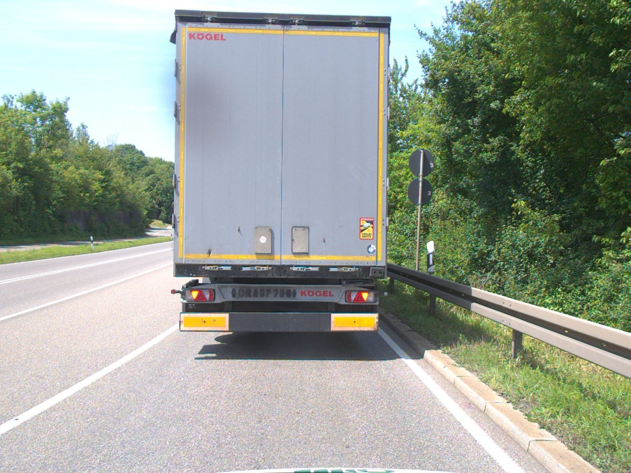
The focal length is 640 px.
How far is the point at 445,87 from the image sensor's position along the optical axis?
15112 millimetres

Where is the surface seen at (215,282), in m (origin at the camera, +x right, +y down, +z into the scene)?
(-1.55, 0.67, 9.83)

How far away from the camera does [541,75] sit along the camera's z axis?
11.3 meters

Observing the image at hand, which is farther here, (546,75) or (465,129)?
(465,129)

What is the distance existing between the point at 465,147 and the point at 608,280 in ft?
18.1

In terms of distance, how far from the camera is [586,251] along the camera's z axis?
11.7m

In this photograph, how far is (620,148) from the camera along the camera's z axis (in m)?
9.31

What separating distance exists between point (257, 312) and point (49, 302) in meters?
6.78

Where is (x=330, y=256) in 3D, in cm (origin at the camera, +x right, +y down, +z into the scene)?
(17, 23, 755)

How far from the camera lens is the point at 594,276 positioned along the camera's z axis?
408 inches

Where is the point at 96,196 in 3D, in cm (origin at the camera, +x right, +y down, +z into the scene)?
(-2746, -479, 7961)

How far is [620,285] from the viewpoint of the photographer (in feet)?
30.7

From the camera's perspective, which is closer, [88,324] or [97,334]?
[97,334]

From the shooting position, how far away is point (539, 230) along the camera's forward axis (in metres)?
11.8

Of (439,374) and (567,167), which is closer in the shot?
(439,374)

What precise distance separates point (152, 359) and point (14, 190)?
48354 millimetres

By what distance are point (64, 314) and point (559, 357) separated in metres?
8.50

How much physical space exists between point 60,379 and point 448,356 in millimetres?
4311

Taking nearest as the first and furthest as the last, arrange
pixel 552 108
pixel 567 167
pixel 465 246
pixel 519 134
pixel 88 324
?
pixel 88 324
pixel 552 108
pixel 567 167
pixel 519 134
pixel 465 246

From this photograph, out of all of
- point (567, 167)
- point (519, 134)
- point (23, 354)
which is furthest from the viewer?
point (519, 134)

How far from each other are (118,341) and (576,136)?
32.1 ft

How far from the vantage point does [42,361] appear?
24.2ft

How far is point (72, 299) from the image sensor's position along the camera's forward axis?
1373 centimetres
